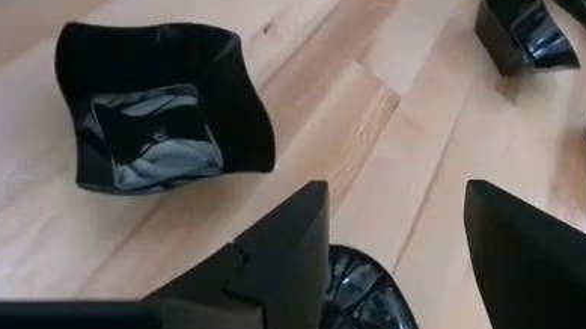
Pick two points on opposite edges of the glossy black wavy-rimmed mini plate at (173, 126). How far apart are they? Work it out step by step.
Actual size ~ 8.3 cm
Opposite edges: (71, 115), (250, 82)
Size in pixels = sqrt((250 - 71)**2 + (115 - 82)**2) = 182 px
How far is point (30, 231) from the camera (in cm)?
20.0
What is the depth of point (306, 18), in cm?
35.0
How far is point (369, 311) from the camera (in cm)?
22.4
